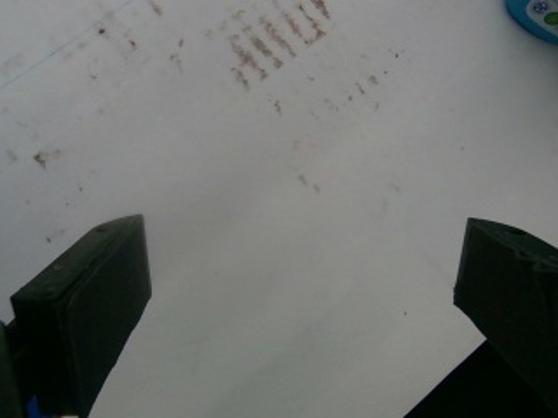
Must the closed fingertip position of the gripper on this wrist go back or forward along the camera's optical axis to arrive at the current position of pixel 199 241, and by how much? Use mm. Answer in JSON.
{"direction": "forward", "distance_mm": 100}

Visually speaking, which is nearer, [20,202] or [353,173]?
[20,202]

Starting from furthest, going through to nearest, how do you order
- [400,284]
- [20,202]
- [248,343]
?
[400,284]
[248,343]
[20,202]

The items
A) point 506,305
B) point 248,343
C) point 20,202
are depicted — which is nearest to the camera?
point 506,305

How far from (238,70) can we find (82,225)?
12.2 centimetres

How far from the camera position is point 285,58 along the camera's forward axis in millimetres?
222

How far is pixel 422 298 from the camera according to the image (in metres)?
0.247

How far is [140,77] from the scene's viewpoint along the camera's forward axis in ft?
0.670

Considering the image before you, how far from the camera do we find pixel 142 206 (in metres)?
0.207

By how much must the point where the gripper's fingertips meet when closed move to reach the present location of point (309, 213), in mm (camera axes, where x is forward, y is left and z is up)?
(115, -13, 5)

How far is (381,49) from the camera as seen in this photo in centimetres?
23.6

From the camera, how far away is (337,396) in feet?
0.772

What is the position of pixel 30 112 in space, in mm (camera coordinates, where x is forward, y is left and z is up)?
(193, 131, 51)

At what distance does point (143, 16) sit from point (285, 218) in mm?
138

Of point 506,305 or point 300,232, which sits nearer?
point 506,305

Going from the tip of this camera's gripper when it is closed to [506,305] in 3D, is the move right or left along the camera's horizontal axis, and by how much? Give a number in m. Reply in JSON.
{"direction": "right", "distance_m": 0.041}

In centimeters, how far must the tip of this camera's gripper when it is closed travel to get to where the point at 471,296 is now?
4.8

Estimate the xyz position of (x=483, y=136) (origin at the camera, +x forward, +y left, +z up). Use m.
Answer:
(0.255, -0.135, 0.048)

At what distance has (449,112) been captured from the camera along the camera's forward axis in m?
0.248

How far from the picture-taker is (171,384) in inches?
8.38

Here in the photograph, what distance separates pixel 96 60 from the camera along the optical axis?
0.653 ft

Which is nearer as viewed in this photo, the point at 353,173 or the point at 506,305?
the point at 506,305

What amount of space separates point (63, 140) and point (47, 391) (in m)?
0.168

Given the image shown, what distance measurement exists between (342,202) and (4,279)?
0.630 feet

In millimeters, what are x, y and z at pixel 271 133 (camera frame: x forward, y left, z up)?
(222, 5, 44)

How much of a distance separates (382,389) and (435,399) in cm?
4.1

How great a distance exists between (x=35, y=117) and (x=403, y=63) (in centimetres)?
21.6
